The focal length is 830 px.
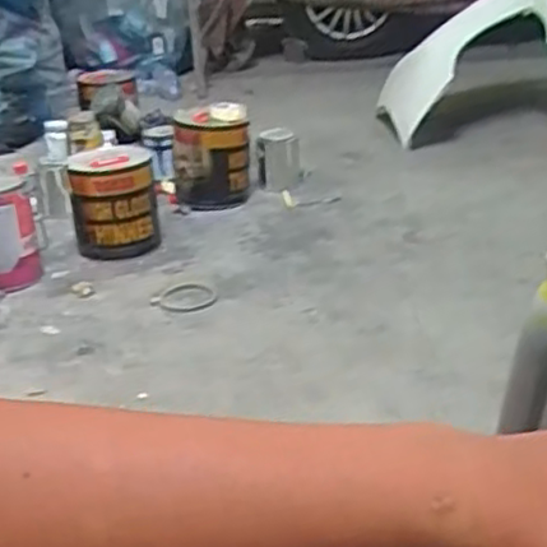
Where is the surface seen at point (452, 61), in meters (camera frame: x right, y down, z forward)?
(0.479, -0.565, 2.352)

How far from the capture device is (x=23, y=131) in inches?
101.32

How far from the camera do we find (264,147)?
205.9 cm

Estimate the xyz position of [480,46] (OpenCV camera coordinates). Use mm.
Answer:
(554, -605, 2355)

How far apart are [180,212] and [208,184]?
97mm

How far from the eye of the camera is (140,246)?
5.787 ft

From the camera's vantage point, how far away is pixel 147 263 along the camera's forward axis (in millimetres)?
1745

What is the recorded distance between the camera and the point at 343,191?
1999mm

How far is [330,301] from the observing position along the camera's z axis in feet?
5.030

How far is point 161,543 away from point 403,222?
156.4cm

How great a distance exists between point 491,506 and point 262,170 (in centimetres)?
193.6

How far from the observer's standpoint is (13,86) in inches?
97.77

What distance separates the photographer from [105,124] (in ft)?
7.643

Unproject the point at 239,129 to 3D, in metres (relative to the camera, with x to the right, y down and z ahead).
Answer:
(-0.081, -0.323, 1.942)

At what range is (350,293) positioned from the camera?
5.129ft
